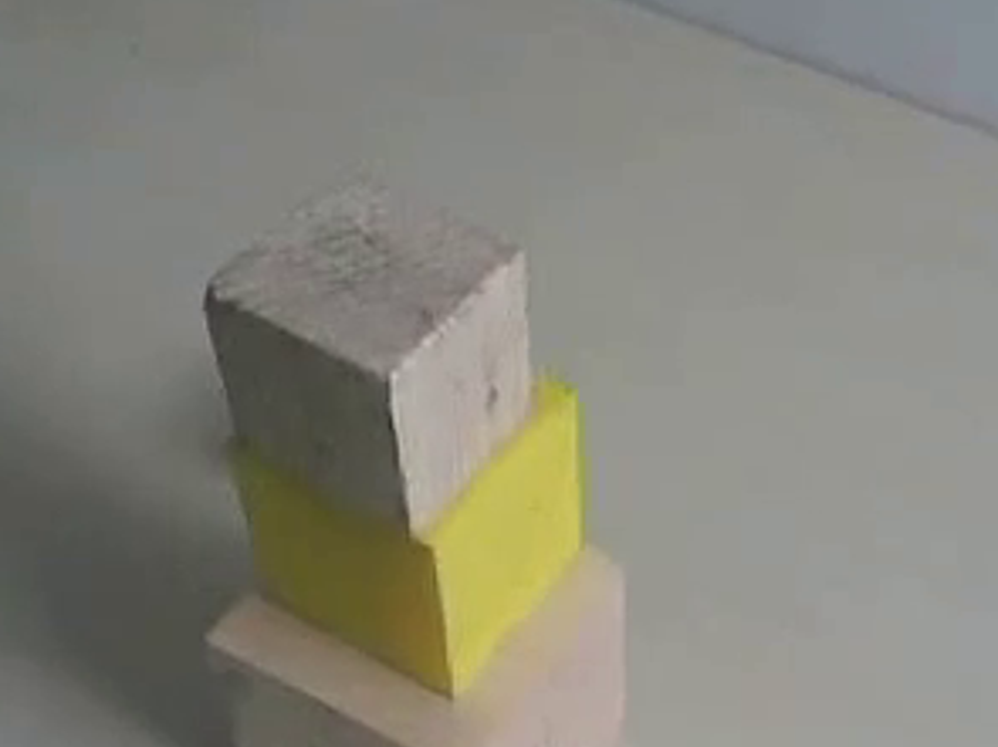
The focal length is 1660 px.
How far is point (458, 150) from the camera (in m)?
0.707
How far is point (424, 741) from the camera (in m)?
0.419
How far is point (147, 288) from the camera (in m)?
0.645
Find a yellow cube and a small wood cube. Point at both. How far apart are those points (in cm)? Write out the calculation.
Yellow cube: pixel (427, 606), depth ~ 39.9 cm
Small wood cube: pixel (370, 332), depth ~ 34.8 cm
Difference in the image plane ~ 5.7 cm
Depth difference = 39.9 - 34.8 = 5.1 cm
Total distance = sqrt(difference in the image plane**2 + depth difference**2) = sqrt(5.7**2 + 5.1**2) = 7.6 cm
